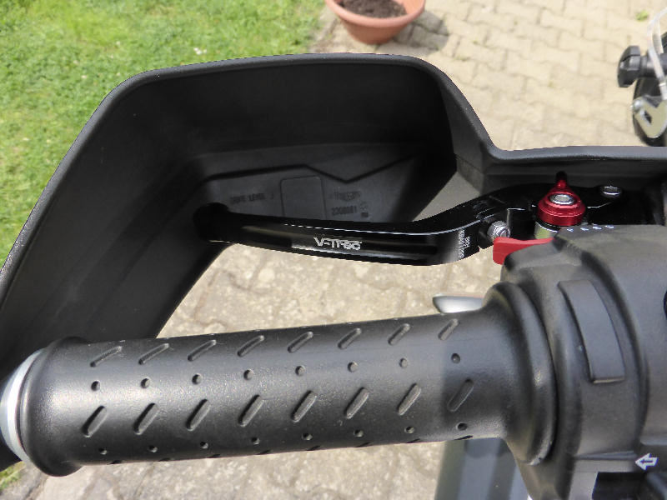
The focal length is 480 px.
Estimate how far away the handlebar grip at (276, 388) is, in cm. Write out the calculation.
Opposite edges: (6, 385), (552, 371)
Real size ≈ 15.3 cm
Apparent size = √((552 − 6)² + (385 − 371)²) = 546 px
Depth = focal length × real size ÷ apparent size = 480 × 15.3 ÷ 546 = 13.5 cm
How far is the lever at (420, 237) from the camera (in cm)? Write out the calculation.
Opposite edges: (206, 240), (638, 217)
Real size ≈ 18.1 cm
Apparent size = √((638 − 206)² + (240 − 217)²) = 433 px
Depth = focal length × real size ÷ apparent size = 480 × 18.1 ÷ 433 = 20.1 cm
